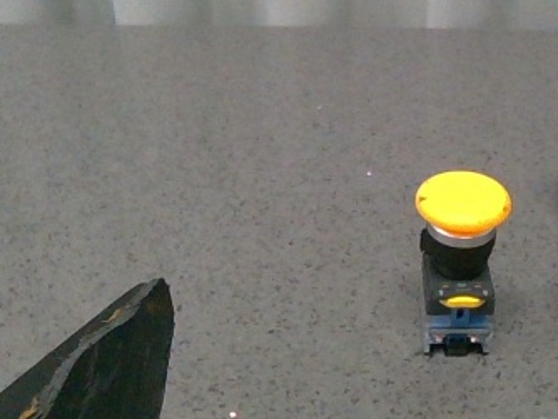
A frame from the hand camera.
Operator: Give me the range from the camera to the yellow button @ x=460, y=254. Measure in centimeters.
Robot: 25.6 centimeters.
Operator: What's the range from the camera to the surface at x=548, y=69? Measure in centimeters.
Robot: 55.1 centimeters.
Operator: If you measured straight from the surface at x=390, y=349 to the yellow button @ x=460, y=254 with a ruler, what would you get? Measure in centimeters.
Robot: 6.4 centimeters.
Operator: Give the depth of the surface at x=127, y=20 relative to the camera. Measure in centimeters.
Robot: 69.7 centimeters.
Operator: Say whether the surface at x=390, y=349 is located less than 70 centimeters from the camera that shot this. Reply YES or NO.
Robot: YES.
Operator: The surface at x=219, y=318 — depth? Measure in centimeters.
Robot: 32.3 centimeters.
